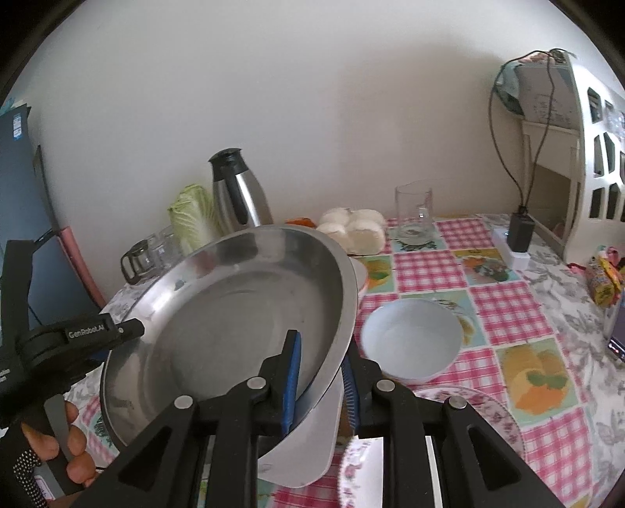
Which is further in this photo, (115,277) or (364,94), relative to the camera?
(115,277)

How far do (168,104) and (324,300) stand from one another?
839 mm

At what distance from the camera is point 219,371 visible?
15.8 cm

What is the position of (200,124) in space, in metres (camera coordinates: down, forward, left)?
(-0.459, 0.564, 0.356)

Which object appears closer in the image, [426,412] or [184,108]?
[426,412]

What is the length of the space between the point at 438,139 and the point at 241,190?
0.507 meters

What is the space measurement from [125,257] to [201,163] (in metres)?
0.391

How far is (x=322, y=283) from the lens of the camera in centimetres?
16.9

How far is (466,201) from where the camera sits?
22.11 inches

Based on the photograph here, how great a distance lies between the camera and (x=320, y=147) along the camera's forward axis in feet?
1.871

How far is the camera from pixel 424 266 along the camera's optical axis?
413 millimetres

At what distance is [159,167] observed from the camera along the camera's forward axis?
659 millimetres

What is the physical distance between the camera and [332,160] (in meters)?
0.585

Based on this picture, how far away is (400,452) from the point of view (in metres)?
0.045

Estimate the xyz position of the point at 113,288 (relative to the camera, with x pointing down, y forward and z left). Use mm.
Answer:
(85, 1134, 1310)

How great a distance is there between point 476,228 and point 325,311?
1.695ft

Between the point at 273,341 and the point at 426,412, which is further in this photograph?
the point at 273,341

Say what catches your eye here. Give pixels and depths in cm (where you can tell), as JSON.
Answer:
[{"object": "basin", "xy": [234, 313], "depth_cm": 19.2}, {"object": "white plate", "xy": [308, 442], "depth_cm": 20.5}, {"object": "white bowl", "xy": [410, 344], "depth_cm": 26.2}, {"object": "glass pitcher", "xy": [414, 215]}]
